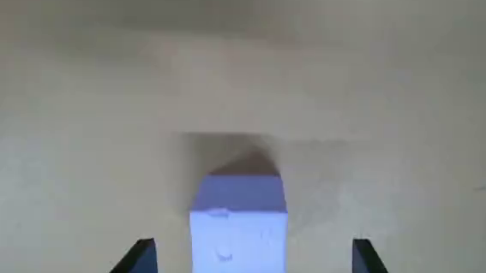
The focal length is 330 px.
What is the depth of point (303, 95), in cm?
24.4
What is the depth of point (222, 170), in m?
0.255
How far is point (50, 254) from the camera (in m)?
0.265
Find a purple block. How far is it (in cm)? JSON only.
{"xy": [238, 213], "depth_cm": 19.7}
